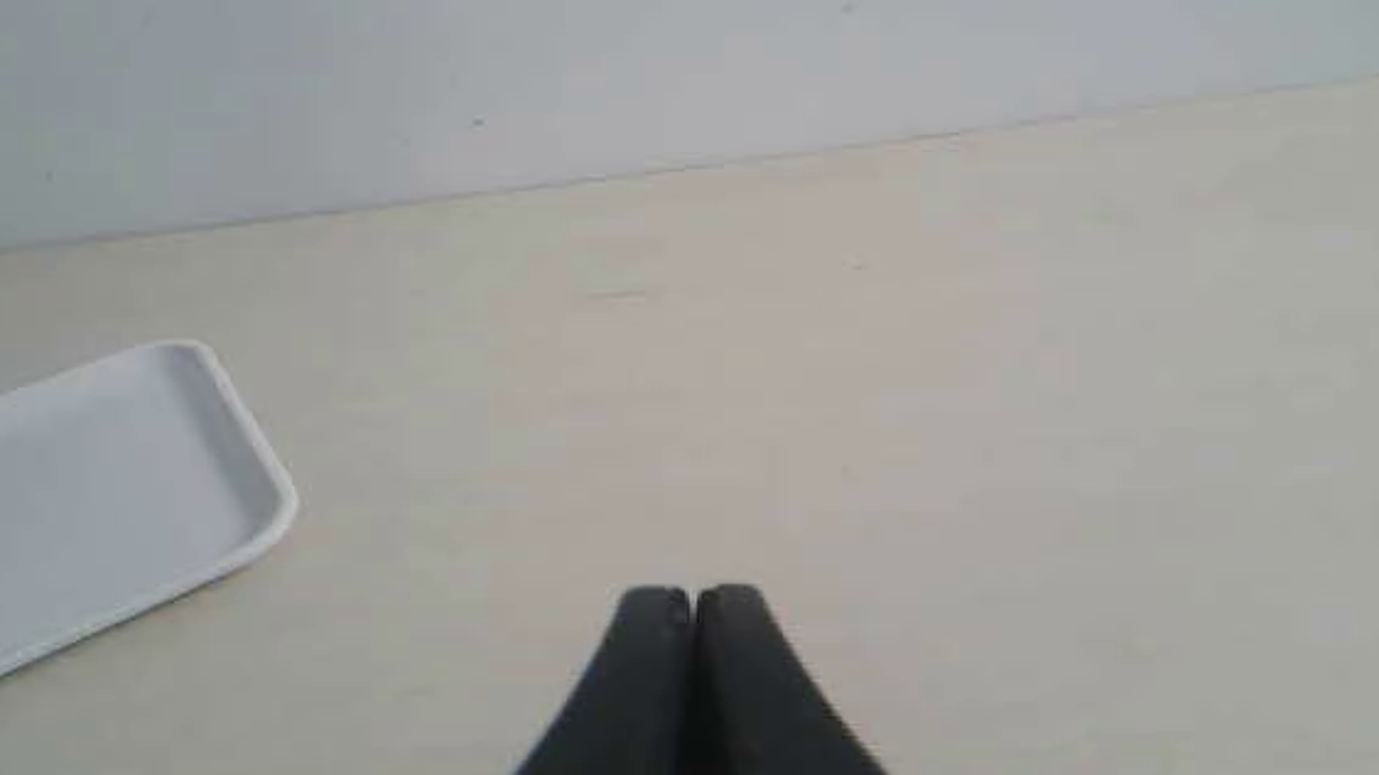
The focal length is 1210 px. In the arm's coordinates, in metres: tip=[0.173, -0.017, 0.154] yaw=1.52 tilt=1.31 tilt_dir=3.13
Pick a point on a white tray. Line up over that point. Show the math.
White tray: at (60, 511)
Where the gripper would land: below the image
Offset right in the image ≈ -0.268 m
Offset up in the image ≈ 0.271 m
Image right, in the arm's axes = (cos(yaw), sin(yaw)) = (cos(1.52), sin(1.52)) = (0.051, 0.999)
Image up, in the arm's axes = (-sin(yaw), cos(yaw)) = (-0.999, 0.051)
Move = offset right · image right + offset up · image up = -0.268 · (0.051, 0.999) + 0.271 · (-0.999, 0.051) = (-0.284, -0.254) m
Target = tip + move = (0.173, -0.017) + (-0.284, -0.254) = (-0.111, -0.271) m
Distance to move = √((-0.284)² + (-0.254)²) = 0.381 m
Lined up already (within 0.02 m)? 0.381 ≥ 0.02, so no
